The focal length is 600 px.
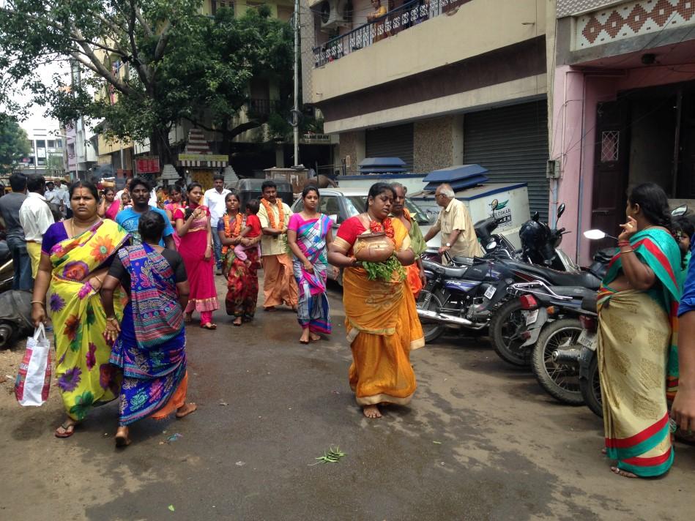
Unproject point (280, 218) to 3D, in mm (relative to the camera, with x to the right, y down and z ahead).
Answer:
(-871, -544, 7719)

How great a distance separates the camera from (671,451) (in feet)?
11.5

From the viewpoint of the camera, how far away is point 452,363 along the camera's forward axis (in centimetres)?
588

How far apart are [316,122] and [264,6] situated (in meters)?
4.91

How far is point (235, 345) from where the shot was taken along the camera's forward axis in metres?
6.30

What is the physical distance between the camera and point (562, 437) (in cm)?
408

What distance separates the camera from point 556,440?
13.2 feet

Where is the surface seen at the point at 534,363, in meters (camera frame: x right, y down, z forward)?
(1.48, 0.82, 4.75)

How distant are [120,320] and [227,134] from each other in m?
22.8

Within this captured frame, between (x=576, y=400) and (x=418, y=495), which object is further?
(x=576, y=400)

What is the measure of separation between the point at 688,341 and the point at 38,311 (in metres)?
3.73

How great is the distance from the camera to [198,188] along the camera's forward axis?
7098 millimetres

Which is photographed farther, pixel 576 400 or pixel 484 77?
pixel 484 77

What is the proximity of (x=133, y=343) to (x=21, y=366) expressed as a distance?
0.78m

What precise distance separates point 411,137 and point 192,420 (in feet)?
43.4

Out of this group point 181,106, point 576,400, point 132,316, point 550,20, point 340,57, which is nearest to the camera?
point 132,316

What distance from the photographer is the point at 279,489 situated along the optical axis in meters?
3.26

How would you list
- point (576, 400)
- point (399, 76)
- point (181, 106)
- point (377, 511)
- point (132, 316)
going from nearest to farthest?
point (377, 511) → point (132, 316) → point (576, 400) → point (399, 76) → point (181, 106)

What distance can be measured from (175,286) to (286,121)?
2216 cm

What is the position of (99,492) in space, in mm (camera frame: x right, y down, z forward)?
(-1354, 1268, 3258)

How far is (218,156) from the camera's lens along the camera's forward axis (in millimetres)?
24203

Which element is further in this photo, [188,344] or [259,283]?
[259,283]

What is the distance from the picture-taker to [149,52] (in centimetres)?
2192
